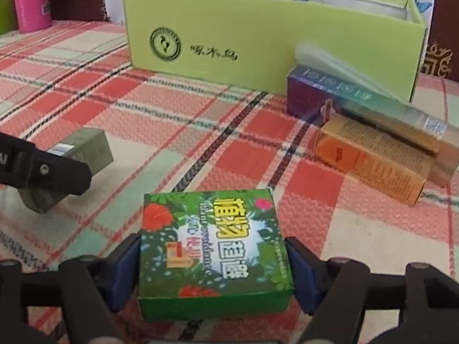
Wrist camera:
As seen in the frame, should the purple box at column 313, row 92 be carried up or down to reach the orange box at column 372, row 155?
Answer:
down
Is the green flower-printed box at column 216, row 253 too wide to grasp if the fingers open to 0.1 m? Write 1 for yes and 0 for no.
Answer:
0
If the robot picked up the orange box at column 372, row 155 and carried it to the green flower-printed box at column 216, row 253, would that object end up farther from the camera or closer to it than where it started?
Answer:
closer
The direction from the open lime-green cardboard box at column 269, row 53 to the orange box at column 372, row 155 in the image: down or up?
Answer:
down
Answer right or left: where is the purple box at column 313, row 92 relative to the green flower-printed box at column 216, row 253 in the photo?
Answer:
right
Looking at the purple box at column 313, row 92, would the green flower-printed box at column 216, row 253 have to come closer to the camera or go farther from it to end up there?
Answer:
farther
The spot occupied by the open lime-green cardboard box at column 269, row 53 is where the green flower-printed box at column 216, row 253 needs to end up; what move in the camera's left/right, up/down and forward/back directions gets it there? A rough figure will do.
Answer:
right by 0.05 m, up by 0.12 m, forward by 0.17 m
